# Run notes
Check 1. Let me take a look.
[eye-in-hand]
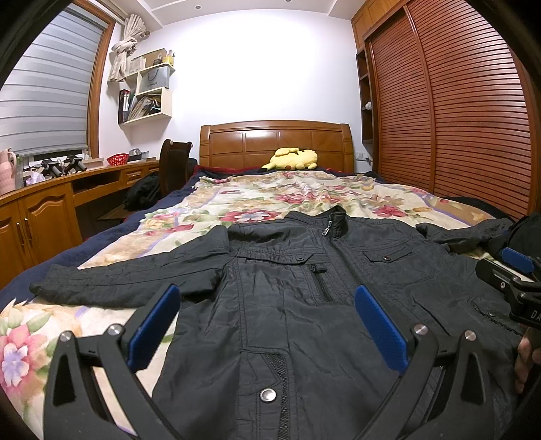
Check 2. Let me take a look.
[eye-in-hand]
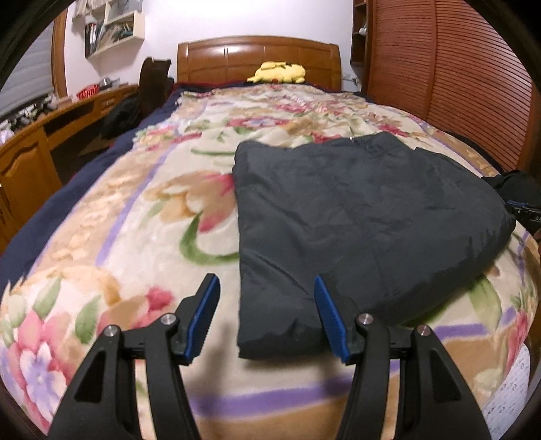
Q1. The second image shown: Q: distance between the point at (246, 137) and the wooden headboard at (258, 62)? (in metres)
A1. approximately 1.46 m

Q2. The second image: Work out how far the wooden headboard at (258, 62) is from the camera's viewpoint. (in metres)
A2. approximately 1.37 m

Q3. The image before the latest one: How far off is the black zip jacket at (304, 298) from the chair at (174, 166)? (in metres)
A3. approximately 1.35 m

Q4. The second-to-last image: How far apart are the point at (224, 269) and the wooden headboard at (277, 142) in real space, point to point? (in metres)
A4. approximately 1.71 m

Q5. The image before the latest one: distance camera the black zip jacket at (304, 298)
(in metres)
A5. approximately 0.27 m

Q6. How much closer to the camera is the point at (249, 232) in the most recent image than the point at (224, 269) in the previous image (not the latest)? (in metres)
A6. 0.16 m

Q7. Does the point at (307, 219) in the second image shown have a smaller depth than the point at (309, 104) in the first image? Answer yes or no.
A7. yes

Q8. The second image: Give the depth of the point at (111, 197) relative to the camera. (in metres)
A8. approximately 0.28 m

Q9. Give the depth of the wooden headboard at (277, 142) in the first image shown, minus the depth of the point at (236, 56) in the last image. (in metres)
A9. 0.49 m

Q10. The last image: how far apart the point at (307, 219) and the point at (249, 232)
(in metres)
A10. approximately 0.05 m

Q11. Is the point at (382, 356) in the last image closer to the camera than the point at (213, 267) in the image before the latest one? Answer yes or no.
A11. yes

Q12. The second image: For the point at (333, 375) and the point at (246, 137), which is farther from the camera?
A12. the point at (246, 137)

